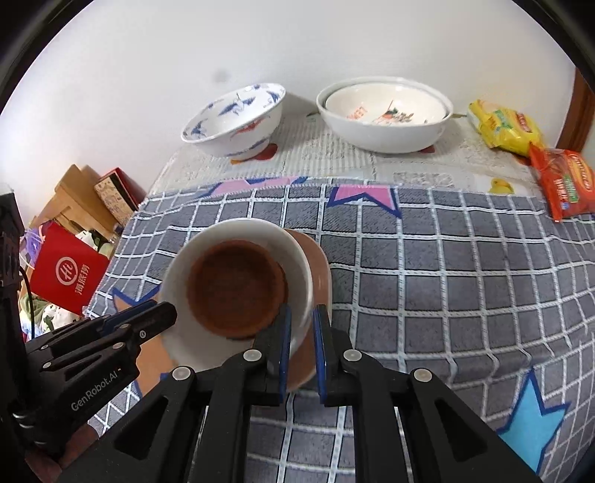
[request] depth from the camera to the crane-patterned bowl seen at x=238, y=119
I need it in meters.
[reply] about 0.370 m
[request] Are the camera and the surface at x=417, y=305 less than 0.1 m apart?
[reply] no
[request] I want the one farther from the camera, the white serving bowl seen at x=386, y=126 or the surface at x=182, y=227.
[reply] the surface at x=182, y=227
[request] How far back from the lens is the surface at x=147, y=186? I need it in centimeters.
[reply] about 59.0 cm
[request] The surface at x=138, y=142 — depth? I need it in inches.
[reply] about 17.6 in
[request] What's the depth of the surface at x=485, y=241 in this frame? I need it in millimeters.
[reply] about 186 mm
